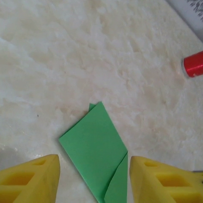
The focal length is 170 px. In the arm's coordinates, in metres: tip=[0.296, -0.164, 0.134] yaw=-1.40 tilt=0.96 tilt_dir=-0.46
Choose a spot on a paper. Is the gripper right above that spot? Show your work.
Paper: at (94, 148)
Where the gripper would land: (24, 155)
Error right in the picture ≈ 0.095 m
Error up in the picture ≈ 0.009 m
Picture right, in the arm's axes = (cos(yaw), sin(yaw)) = (cos(-1.40), sin(-1.40)) = (0.170, -0.985)
Picture up, in the arm's axes = (-sin(yaw), cos(yaw)) = (0.985, 0.170)
Move = error right × picture right + error up × picture up = 0.095 × (0.170, -0.985) + 0.009 × (0.985, 0.170) = (0.025, -0.092) m
New position = tip + move = (0.296, -0.164) + (0.025, -0.092) = (0.321, -0.256) m
Distance to move = √(0.025² + (-0.092)²) = 0.095 m
Lined up (within 0.02 m)? 0.095 ≥ 0.02, so no
